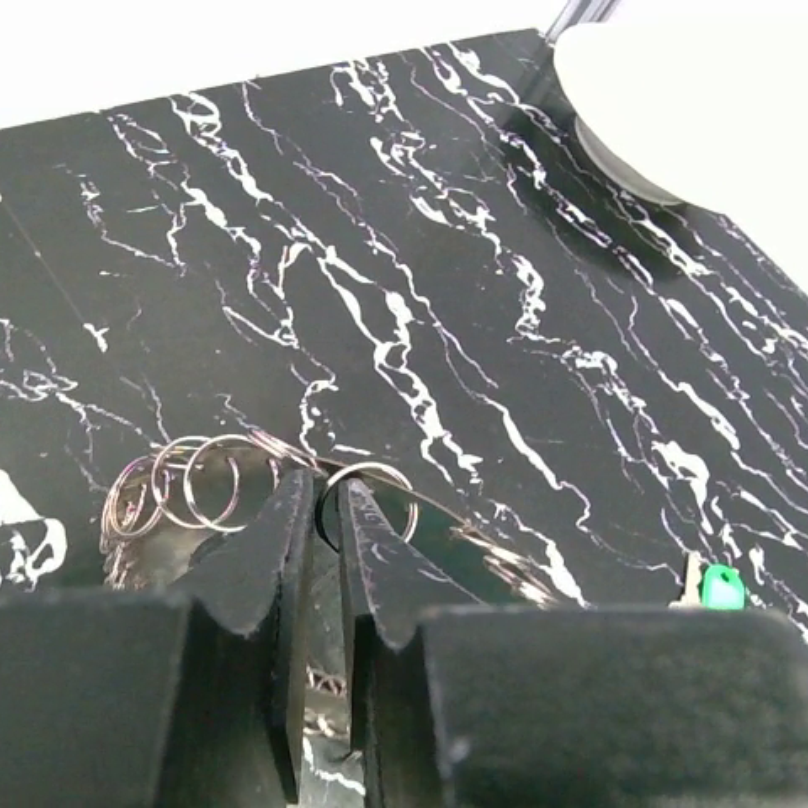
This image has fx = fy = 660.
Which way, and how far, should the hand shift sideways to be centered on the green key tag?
right by 20.6cm
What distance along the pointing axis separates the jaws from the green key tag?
7.2cm
